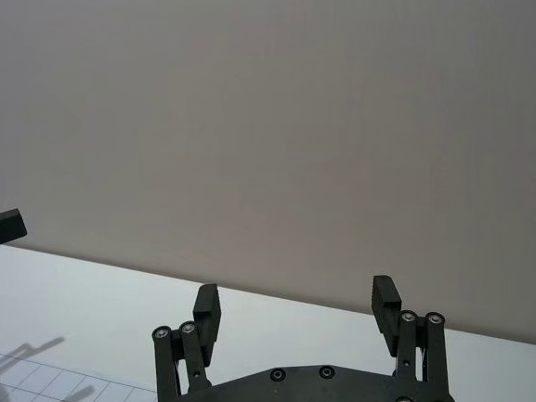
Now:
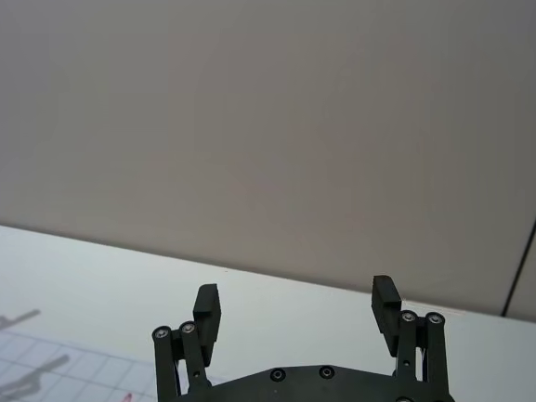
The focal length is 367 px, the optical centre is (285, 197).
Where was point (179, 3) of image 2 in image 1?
[204, 30]
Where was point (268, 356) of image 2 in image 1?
hidden
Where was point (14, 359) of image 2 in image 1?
[39, 390]
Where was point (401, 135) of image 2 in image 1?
[429, 158]
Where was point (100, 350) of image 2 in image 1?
[125, 380]
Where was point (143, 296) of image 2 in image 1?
[166, 322]
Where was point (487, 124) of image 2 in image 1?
[519, 147]
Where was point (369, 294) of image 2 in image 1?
hidden
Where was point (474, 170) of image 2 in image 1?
[506, 193]
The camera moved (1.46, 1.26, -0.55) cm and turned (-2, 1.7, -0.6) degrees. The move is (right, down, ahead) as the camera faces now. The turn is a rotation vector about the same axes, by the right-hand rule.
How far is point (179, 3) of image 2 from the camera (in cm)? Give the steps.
In image 1: (204, 30)
Lens distortion: small
With the camera's turn undone = (204, 30) rotated by (2, -1.7, 0.6) degrees = (193, 12)
Parallax in x = 193 - 179 = 14 px
Pixels from centre = 193 - 285 = -92 px
Depth = (focal length * move right - pixels from centre * move ahead) / parallax = (367 * 1.46 - (-92) * (-0.55)) / 14 = (535.82 - 50.6) / 14 = 485.22 / 14 = 34.7 cm
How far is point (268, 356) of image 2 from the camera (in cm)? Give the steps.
In image 1: hidden, so can't triangulate
Depth ≈ 35.5 cm
